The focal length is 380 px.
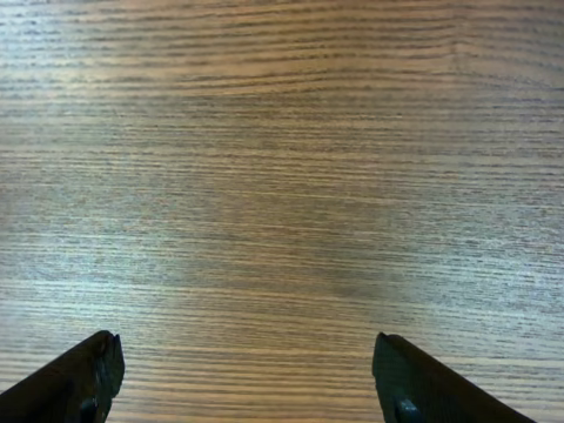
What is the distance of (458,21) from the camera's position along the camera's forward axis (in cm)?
12.6

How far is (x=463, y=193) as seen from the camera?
150 millimetres

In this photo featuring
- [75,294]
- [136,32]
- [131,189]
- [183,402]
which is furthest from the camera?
[183,402]

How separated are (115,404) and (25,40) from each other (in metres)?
0.18

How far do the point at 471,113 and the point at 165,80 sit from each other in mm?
108

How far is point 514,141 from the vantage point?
0.466 feet

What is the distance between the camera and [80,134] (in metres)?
0.14

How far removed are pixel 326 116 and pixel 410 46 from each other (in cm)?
3.5

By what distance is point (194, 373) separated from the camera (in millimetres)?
189

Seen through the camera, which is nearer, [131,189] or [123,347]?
[131,189]

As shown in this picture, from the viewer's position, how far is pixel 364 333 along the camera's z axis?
178 mm

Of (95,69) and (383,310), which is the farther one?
(383,310)

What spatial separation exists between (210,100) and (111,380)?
3.75 inches

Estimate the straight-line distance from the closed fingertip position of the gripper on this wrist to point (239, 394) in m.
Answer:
0.12

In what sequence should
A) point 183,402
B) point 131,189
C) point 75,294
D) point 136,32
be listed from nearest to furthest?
1. point 136,32
2. point 131,189
3. point 75,294
4. point 183,402

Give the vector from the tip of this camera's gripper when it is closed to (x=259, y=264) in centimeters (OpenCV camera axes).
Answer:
(-0.1, -1.2, 6.9)

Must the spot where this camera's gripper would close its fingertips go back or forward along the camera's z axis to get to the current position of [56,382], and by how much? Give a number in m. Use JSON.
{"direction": "back", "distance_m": 0.033}

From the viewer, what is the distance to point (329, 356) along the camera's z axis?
183 mm

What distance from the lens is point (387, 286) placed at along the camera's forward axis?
0.17 m

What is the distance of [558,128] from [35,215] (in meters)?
0.20

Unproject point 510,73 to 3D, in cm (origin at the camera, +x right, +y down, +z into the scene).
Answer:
(7.6, -4.6, 13.3)

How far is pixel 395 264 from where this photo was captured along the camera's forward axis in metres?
0.16

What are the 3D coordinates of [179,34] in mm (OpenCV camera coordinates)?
(-35, -60, 127)

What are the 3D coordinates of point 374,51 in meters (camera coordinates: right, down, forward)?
(0.030, -0.053, 0.130)

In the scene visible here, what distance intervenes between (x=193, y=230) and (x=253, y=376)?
0.277ft

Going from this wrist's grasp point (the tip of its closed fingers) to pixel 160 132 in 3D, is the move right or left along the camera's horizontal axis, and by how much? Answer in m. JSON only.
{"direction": "left", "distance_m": 0.037}

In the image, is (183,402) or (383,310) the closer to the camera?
(383,310)
